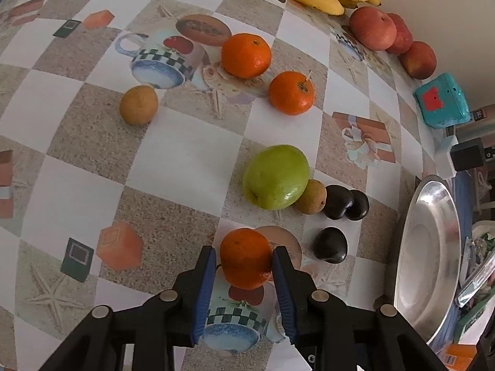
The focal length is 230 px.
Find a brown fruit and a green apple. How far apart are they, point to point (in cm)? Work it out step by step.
Brown fruit: pixel (138, 106), depth: about 12.4 cm
Green apple: pixel (276, 177), depth: about 13.4 cm
Difference across the image: about 9.4 cm
Depth difference = 13.4 - 12.4 = 1.0 cm
Total distance = sqrt(difference across the image^2 + depth difference^2) = sqrt(9.4^2 + 1.0^2) = 9.5 cm
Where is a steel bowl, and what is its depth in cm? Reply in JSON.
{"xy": [424, 263], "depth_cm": 24.0}
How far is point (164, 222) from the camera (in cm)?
14.0
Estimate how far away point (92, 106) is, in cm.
13.2
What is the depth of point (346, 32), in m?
0.252
